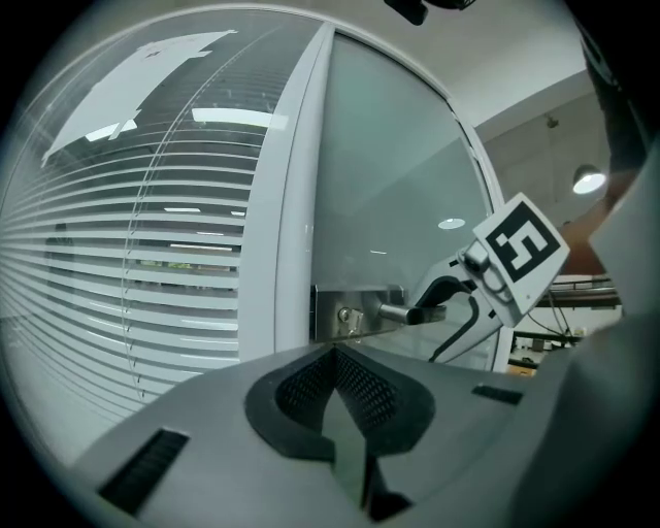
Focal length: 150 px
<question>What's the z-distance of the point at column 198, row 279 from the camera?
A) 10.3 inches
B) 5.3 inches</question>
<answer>B</answer>
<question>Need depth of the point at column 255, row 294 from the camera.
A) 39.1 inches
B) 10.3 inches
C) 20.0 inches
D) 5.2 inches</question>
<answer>D</answer>
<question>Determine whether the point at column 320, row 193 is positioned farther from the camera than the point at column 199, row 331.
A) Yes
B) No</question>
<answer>A</answer>
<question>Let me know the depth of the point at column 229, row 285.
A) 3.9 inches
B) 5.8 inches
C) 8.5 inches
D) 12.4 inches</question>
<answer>B</answer>
